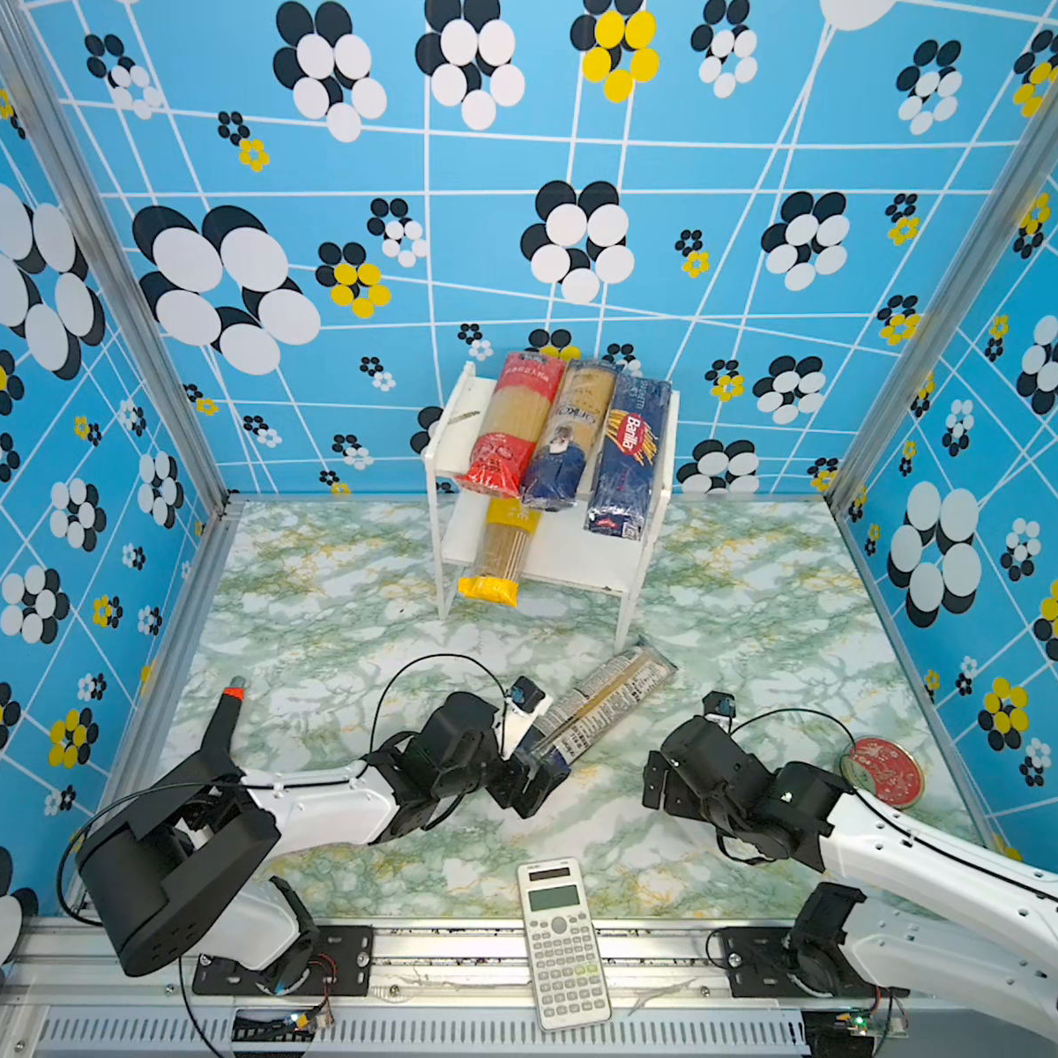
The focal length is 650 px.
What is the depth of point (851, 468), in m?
1.172
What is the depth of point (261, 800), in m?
0.488
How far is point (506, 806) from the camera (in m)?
0.758
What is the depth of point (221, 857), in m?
0.443
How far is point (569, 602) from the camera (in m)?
1.077
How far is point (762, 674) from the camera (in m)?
0.993
